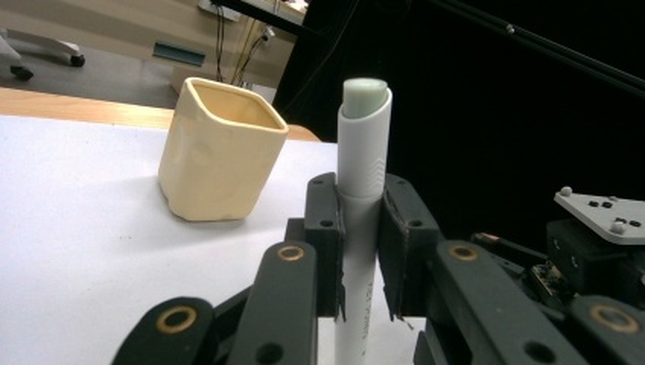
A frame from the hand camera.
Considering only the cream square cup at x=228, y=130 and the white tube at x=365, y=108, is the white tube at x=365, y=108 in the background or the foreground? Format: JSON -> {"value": "the foreground"}
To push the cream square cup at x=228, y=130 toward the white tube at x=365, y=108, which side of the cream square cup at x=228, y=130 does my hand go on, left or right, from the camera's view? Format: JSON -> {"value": "left"}
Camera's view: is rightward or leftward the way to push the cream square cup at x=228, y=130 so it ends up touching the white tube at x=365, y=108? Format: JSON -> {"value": "rightward"}
